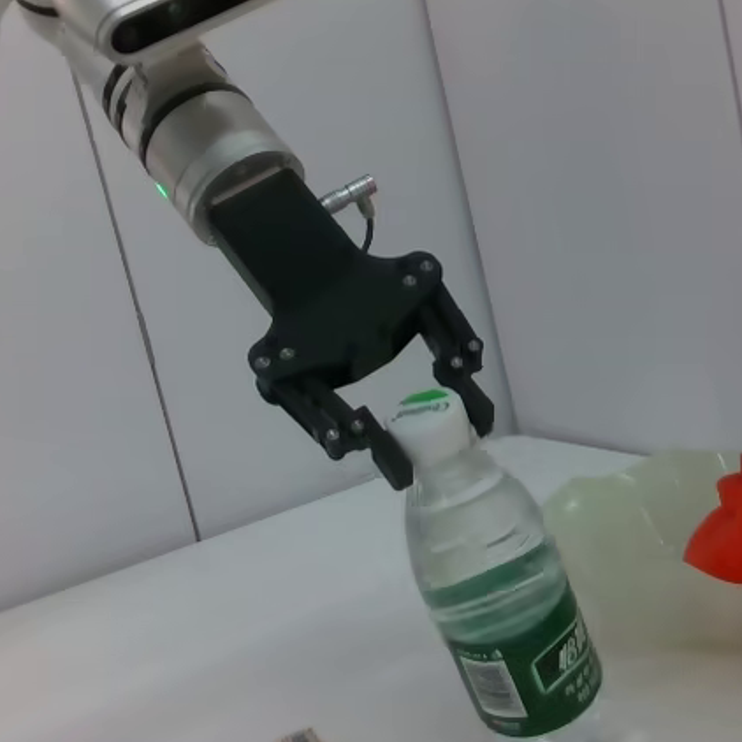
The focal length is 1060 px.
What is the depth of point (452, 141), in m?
1.071
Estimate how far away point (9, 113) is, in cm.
88.9
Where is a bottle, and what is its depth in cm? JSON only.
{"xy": [491, 579], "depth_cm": 42.4}
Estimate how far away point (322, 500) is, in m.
1.005
